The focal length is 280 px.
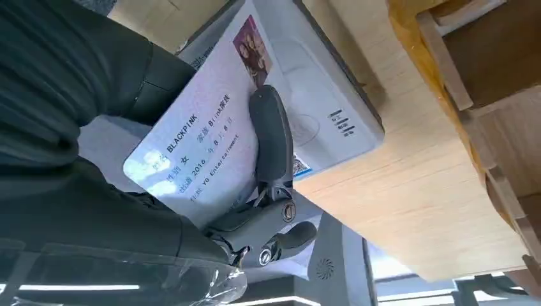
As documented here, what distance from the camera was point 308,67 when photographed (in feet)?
0.443

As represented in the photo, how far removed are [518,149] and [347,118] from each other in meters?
0.081

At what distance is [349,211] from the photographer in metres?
0.311

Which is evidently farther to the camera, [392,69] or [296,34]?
[392,69]

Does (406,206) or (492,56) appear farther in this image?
(406,206)

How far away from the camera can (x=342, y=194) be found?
0.281 m

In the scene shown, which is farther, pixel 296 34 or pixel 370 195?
pixel 370 195

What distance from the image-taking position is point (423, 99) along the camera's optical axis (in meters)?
0.182

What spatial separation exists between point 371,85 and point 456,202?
0.656 ft

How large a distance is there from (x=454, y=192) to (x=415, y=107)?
0.459ft

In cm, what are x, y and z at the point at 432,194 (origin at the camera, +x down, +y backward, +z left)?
(4.1, -27.9, -16.4)

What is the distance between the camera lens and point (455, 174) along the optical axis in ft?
0.821

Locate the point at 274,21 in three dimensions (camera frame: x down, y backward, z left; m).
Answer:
(-0.059, -0.122, -0.002)

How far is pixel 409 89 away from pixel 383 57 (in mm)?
32

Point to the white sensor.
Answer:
(319, 108)

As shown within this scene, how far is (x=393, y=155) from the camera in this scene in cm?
23.0

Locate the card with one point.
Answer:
(198,153)

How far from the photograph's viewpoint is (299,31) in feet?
0.412

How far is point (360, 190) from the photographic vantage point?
0.274 m
